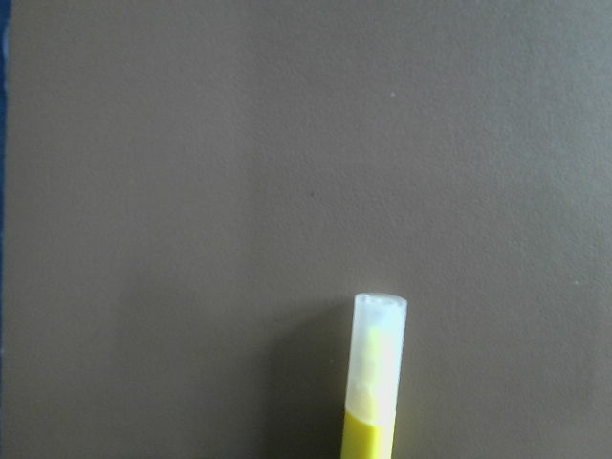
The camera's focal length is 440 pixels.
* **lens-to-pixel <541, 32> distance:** 13 centimeters
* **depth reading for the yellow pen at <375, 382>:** 13 centimeters
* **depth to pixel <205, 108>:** 13 centimeters
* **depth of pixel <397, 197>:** 14 centimeters
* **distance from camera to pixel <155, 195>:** 13 centimeters
